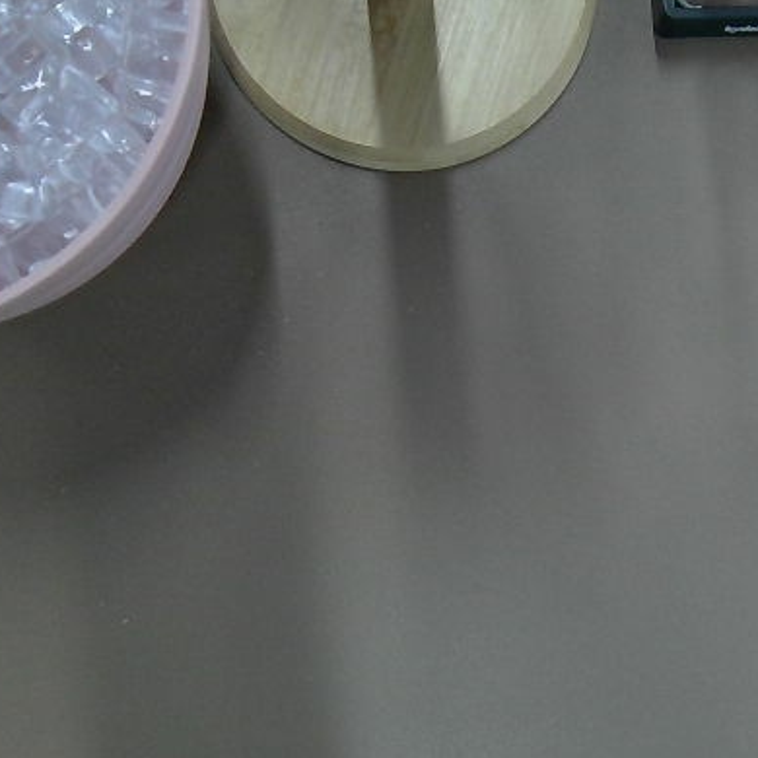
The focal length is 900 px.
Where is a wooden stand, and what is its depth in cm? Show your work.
Position in the image: (397, 61)
Edge pixels: (228, 62), (578, 62)
Apparent size = 578 - 228 = 350 px
Real size: about 13.3 cm
Depth = focal length * real size / apparent size = 900 * 13.3 / 350 = 34.2 cm
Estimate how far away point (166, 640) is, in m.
0.34
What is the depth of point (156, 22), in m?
0.28
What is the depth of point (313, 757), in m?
0.34
